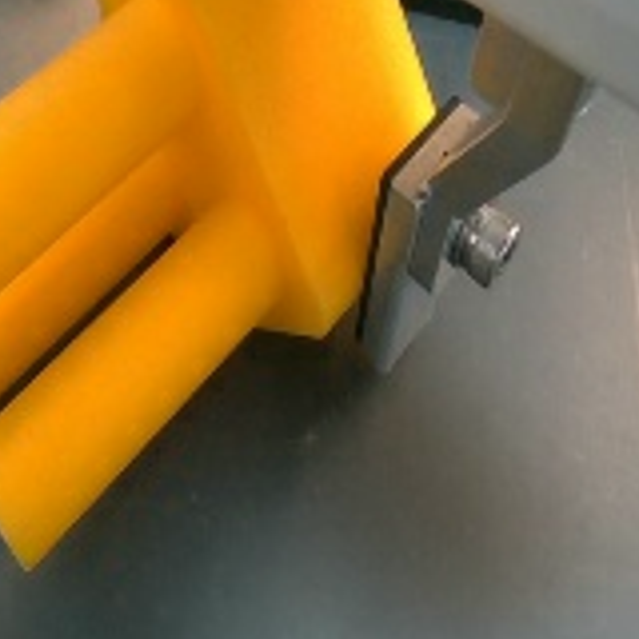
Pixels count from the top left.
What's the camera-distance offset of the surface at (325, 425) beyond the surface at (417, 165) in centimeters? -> 2 centimetres behind.
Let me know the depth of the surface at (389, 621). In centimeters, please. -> Close to 12 centimetres.
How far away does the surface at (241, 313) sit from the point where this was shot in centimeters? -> It's about 13 centimetres away.
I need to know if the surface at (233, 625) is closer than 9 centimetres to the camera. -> No
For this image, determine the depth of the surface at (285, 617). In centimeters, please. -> Looks like 12 centimetres.
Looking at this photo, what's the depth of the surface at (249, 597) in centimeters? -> The camera is 12 centimetres from the surface at (249, 597).
